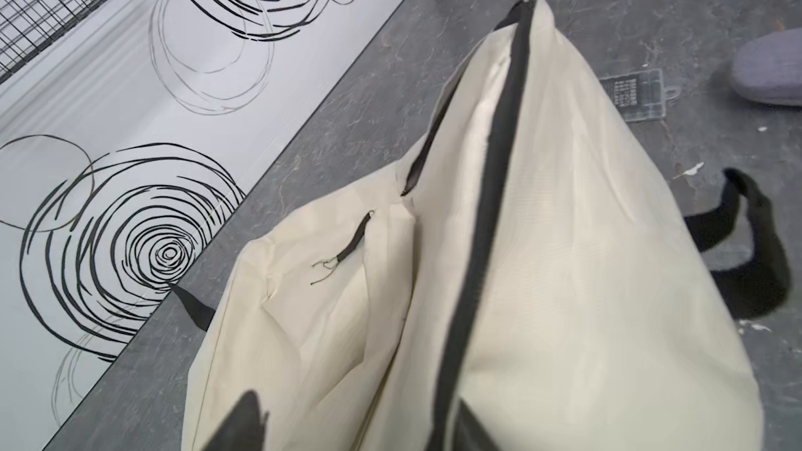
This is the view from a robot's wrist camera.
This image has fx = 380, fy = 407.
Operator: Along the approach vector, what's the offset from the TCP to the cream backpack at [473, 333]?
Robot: The cream backpack at [473, 333] lies ahead of the gripper tips, along the gripper axis, by 14 millimeters.
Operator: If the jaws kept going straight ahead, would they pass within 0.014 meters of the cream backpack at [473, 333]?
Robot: no
